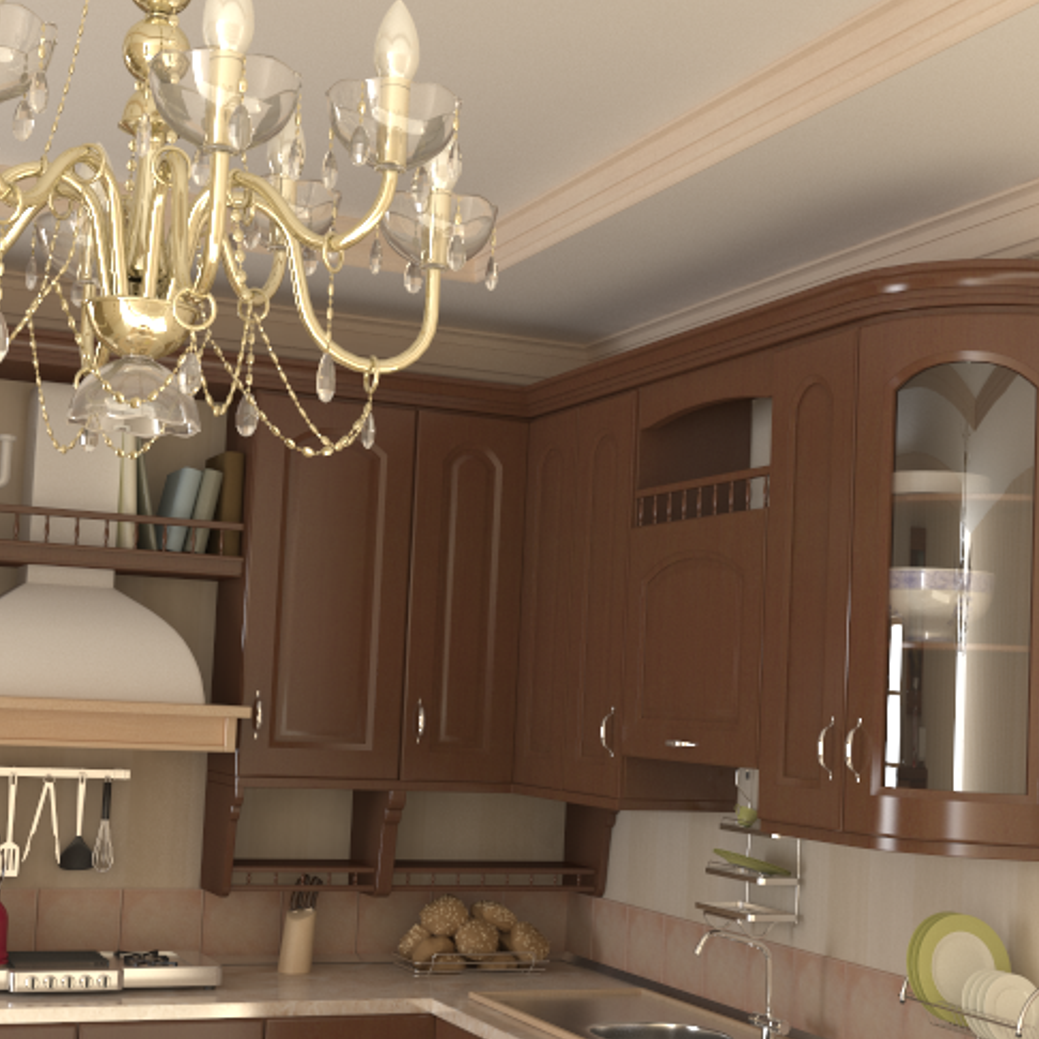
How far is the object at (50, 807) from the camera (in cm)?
454.3
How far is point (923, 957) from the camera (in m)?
3.308
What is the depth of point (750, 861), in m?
4.069
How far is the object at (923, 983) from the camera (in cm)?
334.8
